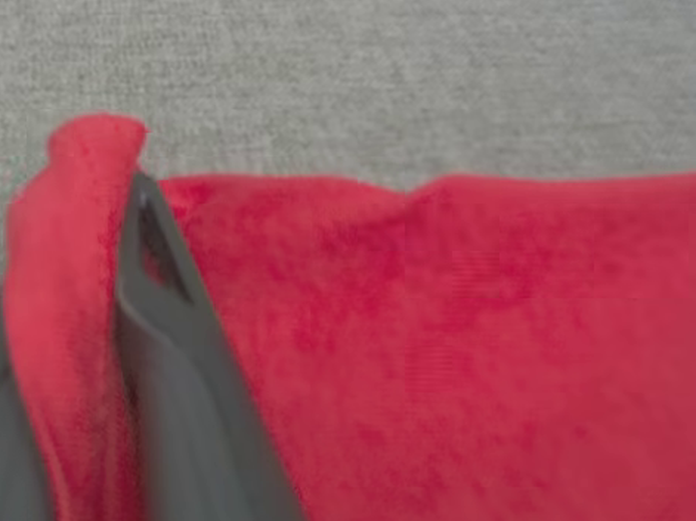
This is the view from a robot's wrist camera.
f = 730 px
[request] What's the distance from my viewpoint to the spot at <28, 6> (centimeters)?
[reply] 11.7
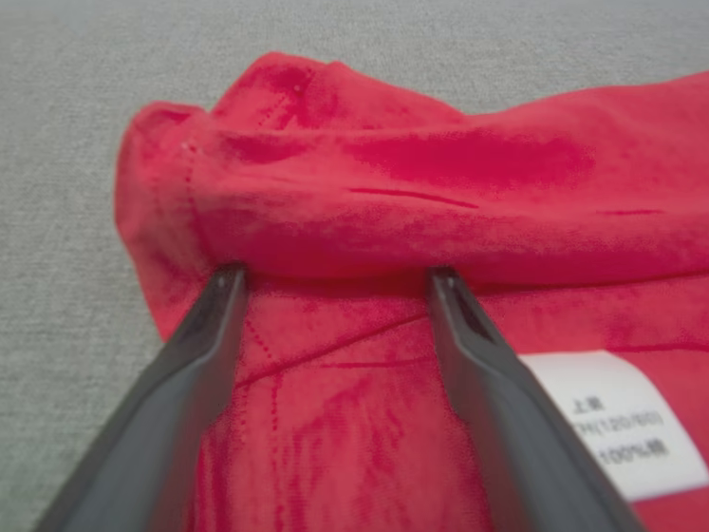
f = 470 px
[request] What's the distance from my viewpoint to the spot at <679, 34> (centimeters)?
[reply] 21.7
